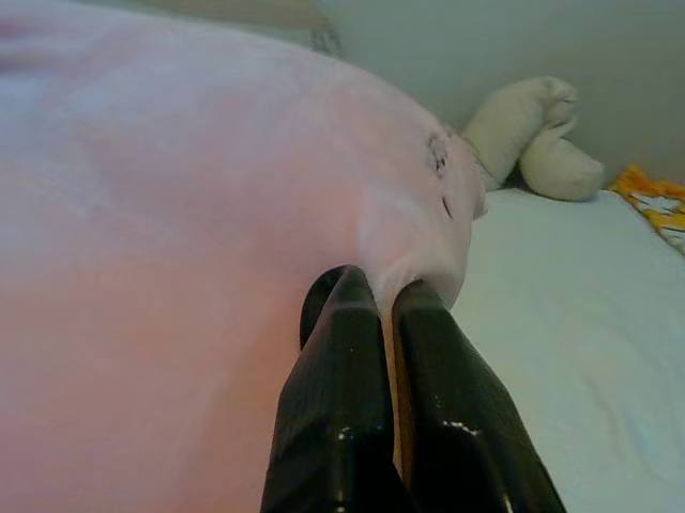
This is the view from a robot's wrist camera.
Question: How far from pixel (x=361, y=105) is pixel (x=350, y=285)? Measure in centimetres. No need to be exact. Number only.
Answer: 8

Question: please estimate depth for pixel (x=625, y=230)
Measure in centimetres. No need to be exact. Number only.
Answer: 89

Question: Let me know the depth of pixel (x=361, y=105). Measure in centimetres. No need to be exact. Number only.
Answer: 14

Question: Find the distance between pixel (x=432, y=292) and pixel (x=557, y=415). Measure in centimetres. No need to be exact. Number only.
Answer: 41

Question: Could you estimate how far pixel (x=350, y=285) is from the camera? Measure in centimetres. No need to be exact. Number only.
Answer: 8

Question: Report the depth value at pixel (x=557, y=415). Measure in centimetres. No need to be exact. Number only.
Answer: 42

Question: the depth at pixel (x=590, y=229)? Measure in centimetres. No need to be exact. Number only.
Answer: 88

